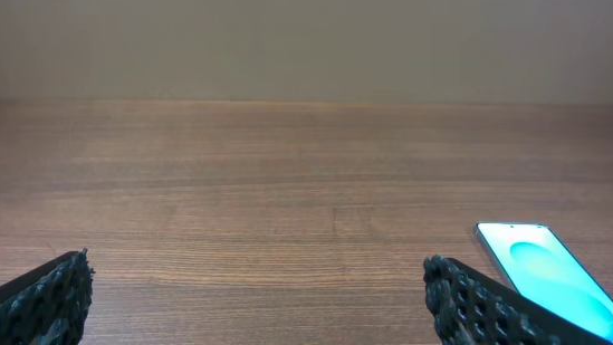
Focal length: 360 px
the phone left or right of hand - Right.
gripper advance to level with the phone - 156 mm.
